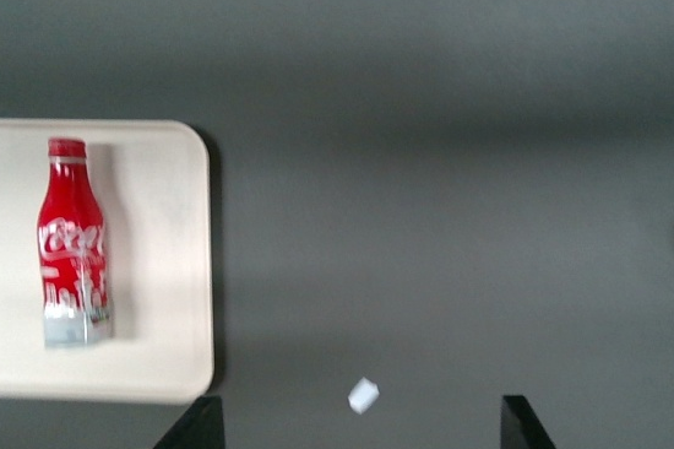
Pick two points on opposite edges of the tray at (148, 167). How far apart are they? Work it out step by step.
Physical span ≈ 27.4 cm
Opposite edges: (101, 122), (101, 399)
Span in pixels = 399 - 122 = 277 px
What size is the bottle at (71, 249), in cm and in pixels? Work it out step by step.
Physical span ≈ 18.5 cm
Opposite edges: (64, 138), (78, 345)
Span in pixels = √((78 - 64)² + (345 - 138)²) = 207 px
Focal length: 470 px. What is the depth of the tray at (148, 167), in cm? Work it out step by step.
Distance from the camera = focal length · physical span / span in pixels = 470 · 27.4 / 277 = 46.5 cm
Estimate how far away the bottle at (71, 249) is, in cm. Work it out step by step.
Distance from the camera = focal length · physical span / span in pixels = 470 · 18.5 / 207 = 42.0 cm
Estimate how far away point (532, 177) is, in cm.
44.4
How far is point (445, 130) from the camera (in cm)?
44.2
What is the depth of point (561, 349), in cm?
45.8
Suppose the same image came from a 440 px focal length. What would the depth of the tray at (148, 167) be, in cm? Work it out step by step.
Distance from the camera = focal length · physical span / span in pixels = 440 · 27.4 / 277 = 43.5 cm
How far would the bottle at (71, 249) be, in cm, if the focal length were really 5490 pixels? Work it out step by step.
Distance from the camera = focal length · physical span / span in pixels = 5490 · 18.5 / 207 = 490.7 cm
